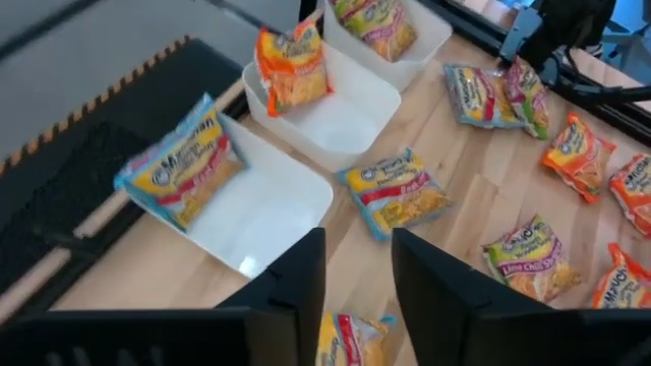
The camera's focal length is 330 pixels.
### Which is farther away in this picture, point (506, 191) or point (337, 277)?
point (506, 191)

### Which is farther away in this picture, point (110, 191) or point (367, 94)?
point (110, 191)

### Which is farther away in this picture, point (436, 190) or point (12, 133)?
point (12, 133)

### is the camera less than 3.7 m away from point (118, 35)
Yes or no?
yes

